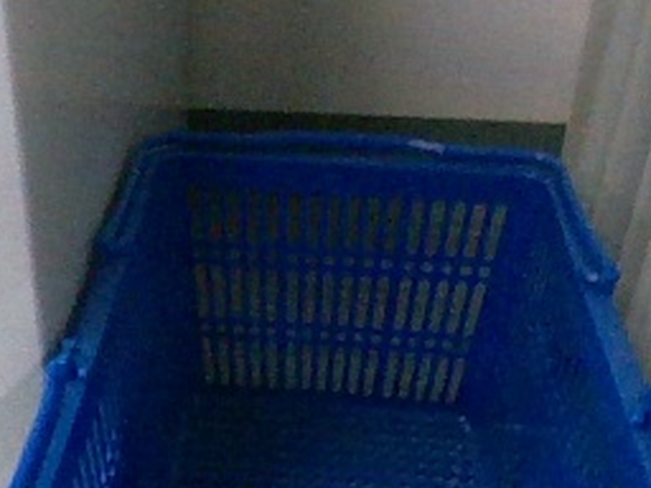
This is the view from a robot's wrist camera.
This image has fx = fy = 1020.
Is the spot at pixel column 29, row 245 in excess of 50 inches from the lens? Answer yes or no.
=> no
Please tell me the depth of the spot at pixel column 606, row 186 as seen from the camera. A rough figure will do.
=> 34 inches
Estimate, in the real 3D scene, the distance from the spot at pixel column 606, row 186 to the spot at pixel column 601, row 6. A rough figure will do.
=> 6 inches
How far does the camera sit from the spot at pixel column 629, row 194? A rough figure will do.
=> 33 inches
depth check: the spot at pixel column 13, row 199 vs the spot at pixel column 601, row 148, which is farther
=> the spot at pixel column 601, row 148
